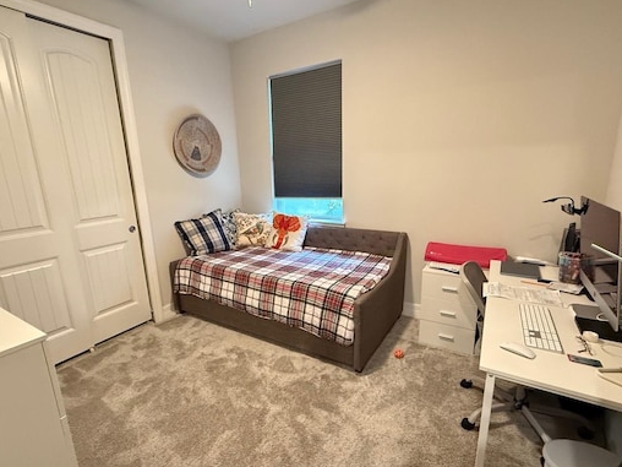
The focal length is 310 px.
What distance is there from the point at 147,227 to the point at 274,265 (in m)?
1.22

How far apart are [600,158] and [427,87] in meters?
1.30

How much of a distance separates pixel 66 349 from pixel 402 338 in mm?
2661

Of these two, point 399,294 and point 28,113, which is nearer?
point 28,113

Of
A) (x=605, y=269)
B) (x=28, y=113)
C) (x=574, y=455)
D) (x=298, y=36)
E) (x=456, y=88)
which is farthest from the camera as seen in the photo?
(x=298, y=36)

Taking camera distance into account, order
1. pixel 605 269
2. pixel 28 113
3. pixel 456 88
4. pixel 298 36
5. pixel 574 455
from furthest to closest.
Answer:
pixel 298 36, pixel 456 88, pixel 28 113, pixel 605 269, pixel 574 455

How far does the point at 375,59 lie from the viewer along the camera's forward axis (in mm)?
2788

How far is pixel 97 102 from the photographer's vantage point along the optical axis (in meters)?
2.45

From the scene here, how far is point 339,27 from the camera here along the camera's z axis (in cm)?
288

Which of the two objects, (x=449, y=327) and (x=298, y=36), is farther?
(x=298, y=36)

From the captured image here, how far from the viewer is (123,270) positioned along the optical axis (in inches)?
107

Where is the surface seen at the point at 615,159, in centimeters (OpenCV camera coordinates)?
(200, -48, 211)

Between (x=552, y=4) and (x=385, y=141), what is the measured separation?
4.49 ft

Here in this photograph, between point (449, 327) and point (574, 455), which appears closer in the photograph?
point (574, 455)

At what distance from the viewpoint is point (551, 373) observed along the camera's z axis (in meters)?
1.06

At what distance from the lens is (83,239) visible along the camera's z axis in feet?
7.94

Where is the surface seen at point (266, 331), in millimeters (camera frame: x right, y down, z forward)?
(-371, 812, 2538)

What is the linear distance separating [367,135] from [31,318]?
3.04 m

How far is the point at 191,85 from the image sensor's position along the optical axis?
3139 mm

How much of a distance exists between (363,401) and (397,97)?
241 centimetres

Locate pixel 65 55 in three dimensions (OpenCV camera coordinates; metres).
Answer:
(-1.78, -1.28, 2.25)

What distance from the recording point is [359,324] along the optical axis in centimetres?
206

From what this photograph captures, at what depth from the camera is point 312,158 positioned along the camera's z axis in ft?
11.0
